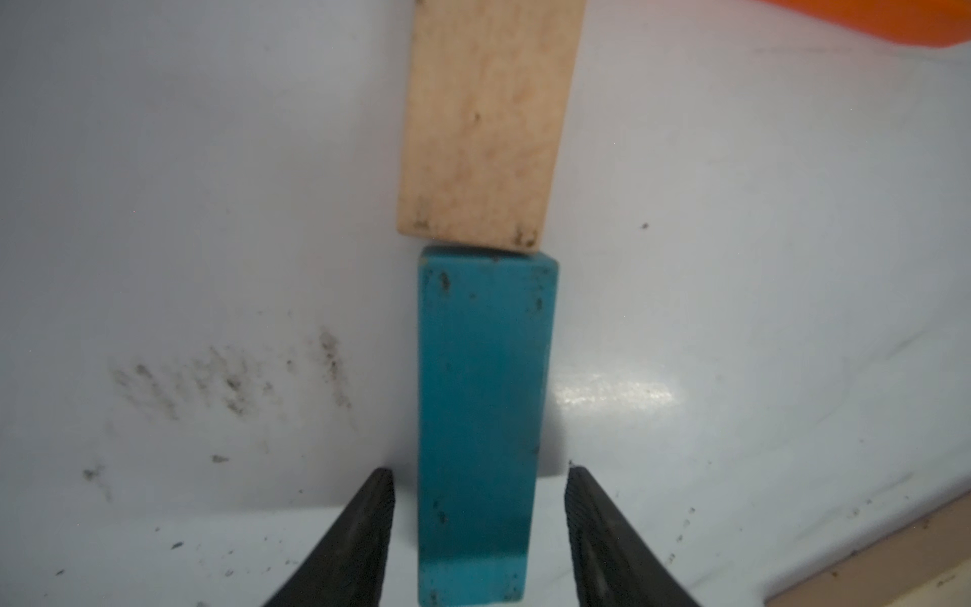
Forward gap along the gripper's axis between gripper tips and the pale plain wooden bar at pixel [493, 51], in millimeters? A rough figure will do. roughly 9 millimetres
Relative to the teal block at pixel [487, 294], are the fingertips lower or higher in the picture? lower
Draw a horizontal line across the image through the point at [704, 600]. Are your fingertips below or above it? above
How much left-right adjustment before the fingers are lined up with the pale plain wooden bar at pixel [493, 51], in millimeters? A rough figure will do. right 2 millimetres
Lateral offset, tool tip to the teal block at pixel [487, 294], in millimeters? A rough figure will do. right 1 millimetre
